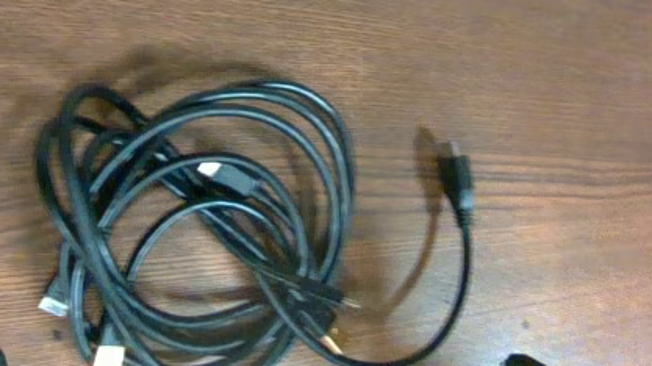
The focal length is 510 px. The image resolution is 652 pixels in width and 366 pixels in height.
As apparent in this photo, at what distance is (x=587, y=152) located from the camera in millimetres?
403

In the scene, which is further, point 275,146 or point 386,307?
point 386,307

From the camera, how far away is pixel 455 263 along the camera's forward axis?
1.096ft

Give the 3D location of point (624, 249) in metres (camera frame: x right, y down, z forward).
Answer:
(0.234, 0.053, 0.428)

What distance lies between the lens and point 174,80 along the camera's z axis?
23.9 cm

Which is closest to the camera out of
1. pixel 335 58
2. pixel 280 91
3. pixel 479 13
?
pixel 280 91

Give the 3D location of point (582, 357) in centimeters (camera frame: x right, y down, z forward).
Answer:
(19.1, 13.2, 40.2)

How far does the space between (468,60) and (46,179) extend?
0.855 ft

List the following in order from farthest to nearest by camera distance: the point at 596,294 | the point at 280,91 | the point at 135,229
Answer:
the point at 596,294, the point at 280,91, the point at 135,229

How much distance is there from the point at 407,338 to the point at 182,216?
0.160m

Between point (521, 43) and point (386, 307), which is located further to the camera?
point (521, 43)

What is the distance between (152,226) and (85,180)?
0.126 ft

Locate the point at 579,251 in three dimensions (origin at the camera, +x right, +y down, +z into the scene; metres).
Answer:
(0.186, 0.051, 0.398)

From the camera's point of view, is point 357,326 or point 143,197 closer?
point 143,197

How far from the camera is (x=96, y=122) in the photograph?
0.717ft

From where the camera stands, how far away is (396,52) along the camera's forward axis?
309 millimetres

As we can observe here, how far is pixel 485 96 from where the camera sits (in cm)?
34.7

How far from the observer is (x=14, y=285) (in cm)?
20.2

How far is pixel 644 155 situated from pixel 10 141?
45.6 centimetres

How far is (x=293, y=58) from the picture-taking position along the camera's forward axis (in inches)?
10.76

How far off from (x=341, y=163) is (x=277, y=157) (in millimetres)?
34

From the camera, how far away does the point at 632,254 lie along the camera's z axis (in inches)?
17.05

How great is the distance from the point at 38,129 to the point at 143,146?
4.5 centimetres
